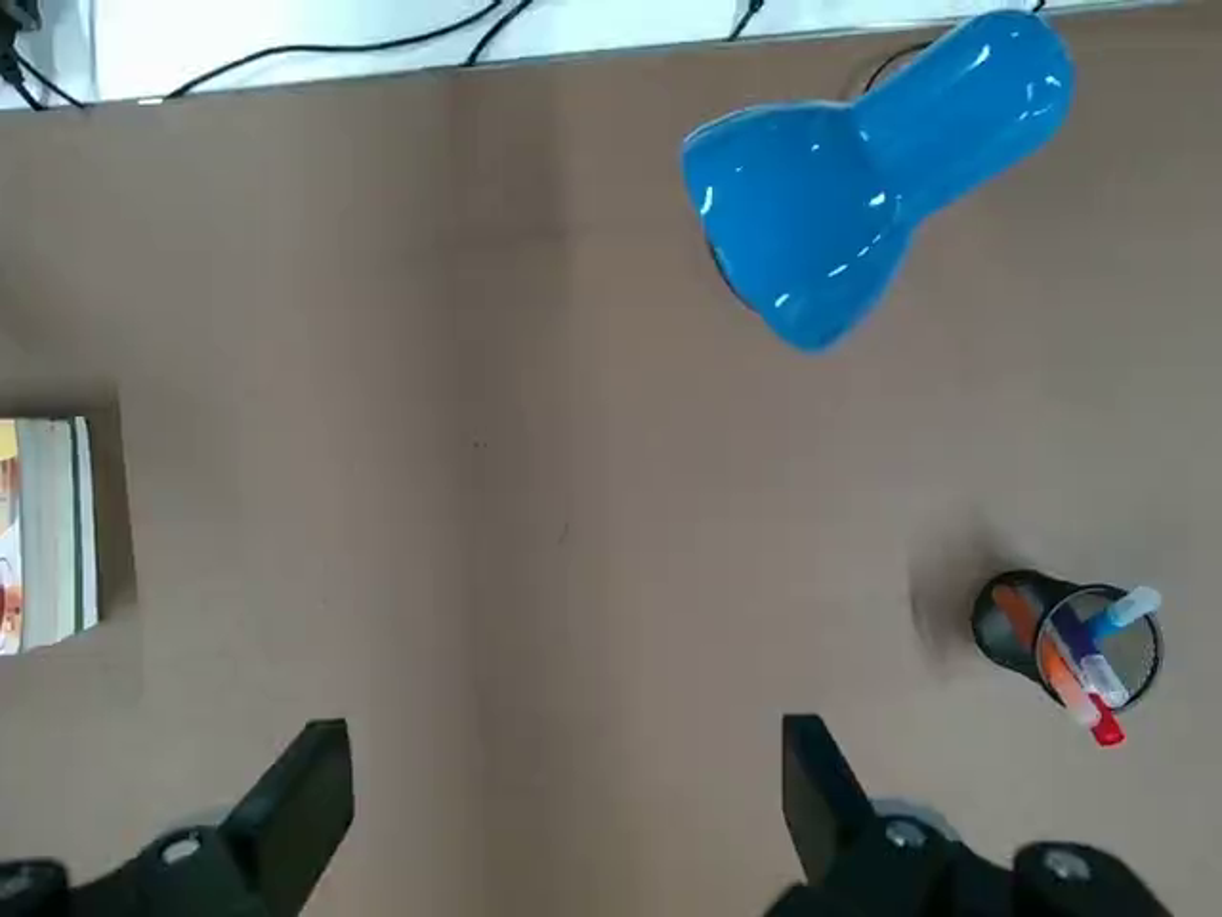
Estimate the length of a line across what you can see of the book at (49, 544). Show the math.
Physical size ≈ 17.0 cm
Edges: (49, 419), (49, 644)
Size in the image = 644 - 419 = 225 px
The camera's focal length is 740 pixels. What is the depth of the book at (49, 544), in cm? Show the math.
Distance = focal length · physical size / size in the image = 740 · 17.0 / 225 = 55.9 cm
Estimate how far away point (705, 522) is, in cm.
59.0
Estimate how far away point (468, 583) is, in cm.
59.1
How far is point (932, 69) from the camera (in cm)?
26.5
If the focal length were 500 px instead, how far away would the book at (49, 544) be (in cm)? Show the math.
Distance = focal length · physical size / size in the image = 500 · 17.0 / 225 = 37.8 cm
